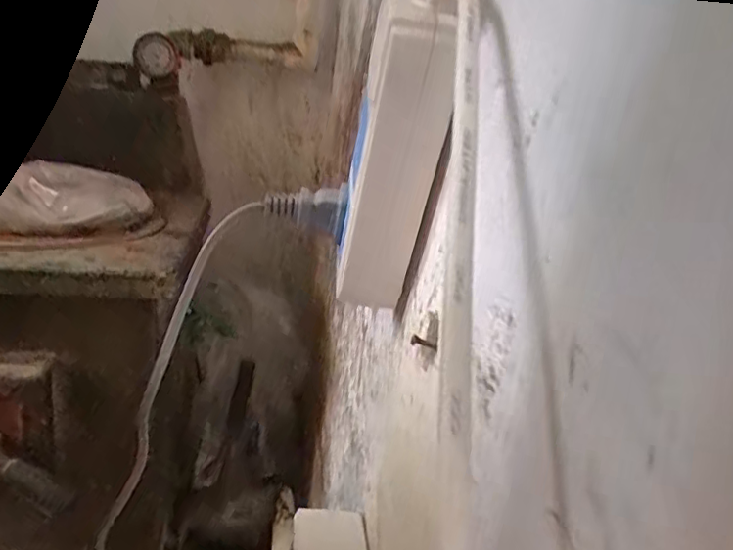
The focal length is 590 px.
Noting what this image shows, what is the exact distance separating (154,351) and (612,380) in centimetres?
41.8

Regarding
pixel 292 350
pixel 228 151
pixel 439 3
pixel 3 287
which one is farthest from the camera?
pixel 228 151

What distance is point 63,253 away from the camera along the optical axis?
0.484 metres

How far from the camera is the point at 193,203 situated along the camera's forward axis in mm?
774

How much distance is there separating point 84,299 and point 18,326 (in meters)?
0.060

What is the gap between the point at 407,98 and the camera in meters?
0.265

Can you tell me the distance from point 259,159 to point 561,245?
866 mm

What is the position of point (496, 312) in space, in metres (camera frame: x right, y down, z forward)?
(0.038, 0.011, 0.170)

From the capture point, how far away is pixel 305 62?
34.95 inches

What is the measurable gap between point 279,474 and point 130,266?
1.299 feet

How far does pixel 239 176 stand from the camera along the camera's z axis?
965 millimetres

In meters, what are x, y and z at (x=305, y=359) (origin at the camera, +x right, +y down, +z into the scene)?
(-0.077, 0.108, 0.751)

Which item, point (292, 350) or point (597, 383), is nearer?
point (597, 383)

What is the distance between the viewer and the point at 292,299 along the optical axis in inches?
29.56

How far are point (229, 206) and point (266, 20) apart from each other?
297mm

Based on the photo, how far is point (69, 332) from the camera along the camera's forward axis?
0.462 metres

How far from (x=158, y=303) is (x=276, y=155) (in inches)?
20.53

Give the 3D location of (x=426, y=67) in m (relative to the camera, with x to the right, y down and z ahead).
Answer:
(0.023, -0.079, 0.224)

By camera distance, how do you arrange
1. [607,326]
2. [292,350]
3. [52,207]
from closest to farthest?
[607,326] < [52,207] < [292,350]

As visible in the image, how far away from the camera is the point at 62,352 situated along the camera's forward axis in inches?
18.49

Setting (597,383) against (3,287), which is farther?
(3,287)

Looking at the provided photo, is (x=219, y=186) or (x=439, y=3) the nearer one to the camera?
(x=439, y=3)

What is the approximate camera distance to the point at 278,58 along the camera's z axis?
90.0cm
